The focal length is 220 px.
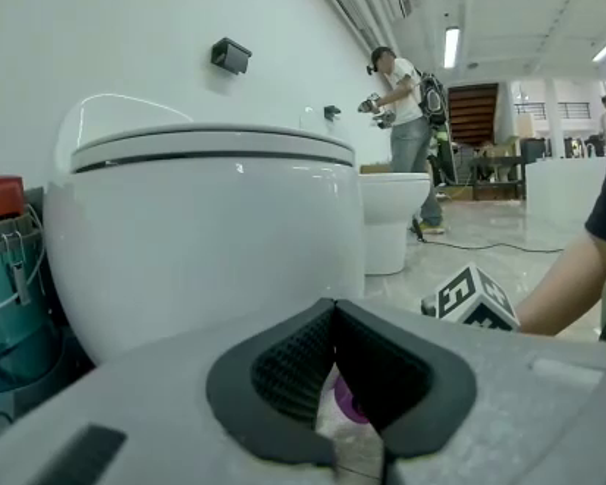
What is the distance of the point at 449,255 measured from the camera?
41.42 inches

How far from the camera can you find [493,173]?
3388 mm

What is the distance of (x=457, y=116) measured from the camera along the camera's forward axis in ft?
13.94

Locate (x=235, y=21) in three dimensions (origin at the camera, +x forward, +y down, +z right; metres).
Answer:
(0.826, -1.177, -0.430)

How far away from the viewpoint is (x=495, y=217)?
5.834ft

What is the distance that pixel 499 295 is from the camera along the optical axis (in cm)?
18.0

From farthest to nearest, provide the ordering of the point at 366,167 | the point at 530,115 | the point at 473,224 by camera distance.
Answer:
the point at 530,115 → the point at 366,167 → the point at 473,224

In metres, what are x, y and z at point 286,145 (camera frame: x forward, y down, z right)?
(0.158, -0.073, -0.014)

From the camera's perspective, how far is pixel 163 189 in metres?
0.14

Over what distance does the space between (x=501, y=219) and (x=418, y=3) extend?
308.6 cm

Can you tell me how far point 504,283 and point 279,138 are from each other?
98.0 cm

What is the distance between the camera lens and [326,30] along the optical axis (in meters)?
1.57

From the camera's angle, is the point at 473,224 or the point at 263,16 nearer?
the point at 263,16

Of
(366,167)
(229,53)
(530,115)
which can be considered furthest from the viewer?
(530,115)

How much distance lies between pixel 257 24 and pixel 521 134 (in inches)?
237.28

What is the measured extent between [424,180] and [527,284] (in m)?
0.59

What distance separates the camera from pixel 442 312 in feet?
0.68

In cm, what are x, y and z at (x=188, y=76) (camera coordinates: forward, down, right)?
(74.9, -68.5, -53.0)

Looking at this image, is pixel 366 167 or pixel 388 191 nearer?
pixel 388 191

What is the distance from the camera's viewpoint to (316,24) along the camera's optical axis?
4.656ft

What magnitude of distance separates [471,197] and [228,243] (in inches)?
209.17

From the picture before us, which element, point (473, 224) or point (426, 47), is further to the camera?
point (426, 47)

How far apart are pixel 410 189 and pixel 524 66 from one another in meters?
5.38
